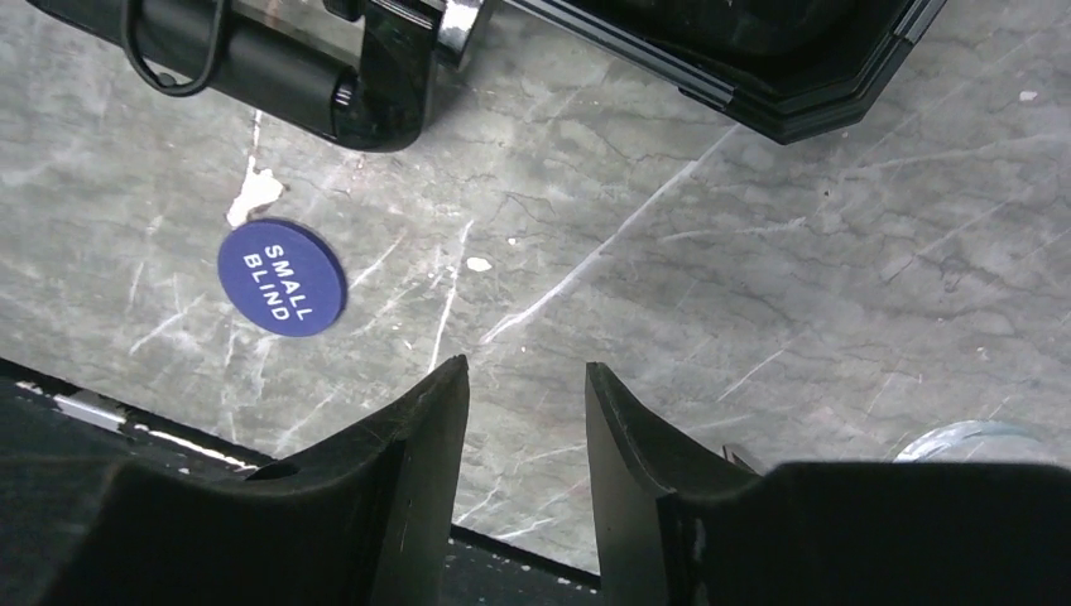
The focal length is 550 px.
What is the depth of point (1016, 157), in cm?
16.2
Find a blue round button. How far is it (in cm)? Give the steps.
Location: (281, 270)
Edges: (234, 229), (330, 325)
Size in the image = √((330 - 234)² + (325 - 229)²) = 136 px
True size ≈ 4.8 cm
Depth = focal length · true size / size in the image = 550 · 4.8 / 136 = 19.4 cm
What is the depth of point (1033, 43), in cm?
14.9
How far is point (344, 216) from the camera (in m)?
0.192
